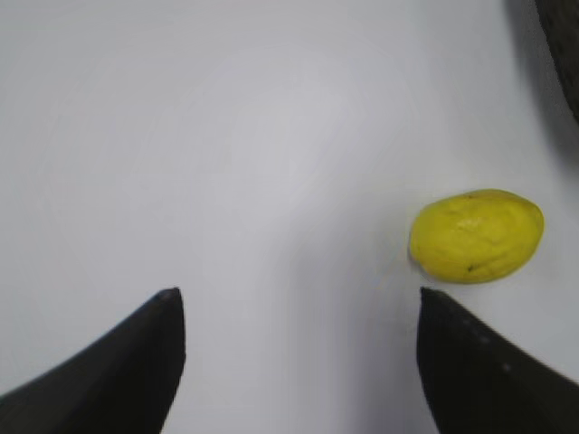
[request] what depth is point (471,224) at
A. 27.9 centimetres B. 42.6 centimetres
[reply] A
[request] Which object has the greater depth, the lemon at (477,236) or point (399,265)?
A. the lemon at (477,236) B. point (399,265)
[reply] B
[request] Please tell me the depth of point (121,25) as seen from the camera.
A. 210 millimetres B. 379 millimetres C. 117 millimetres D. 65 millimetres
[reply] B
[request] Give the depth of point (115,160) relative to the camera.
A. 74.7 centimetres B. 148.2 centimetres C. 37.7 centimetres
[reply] C
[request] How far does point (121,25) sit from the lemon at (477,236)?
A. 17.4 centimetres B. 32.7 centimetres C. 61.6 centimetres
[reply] B
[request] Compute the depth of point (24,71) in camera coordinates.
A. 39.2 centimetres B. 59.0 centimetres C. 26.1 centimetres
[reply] A
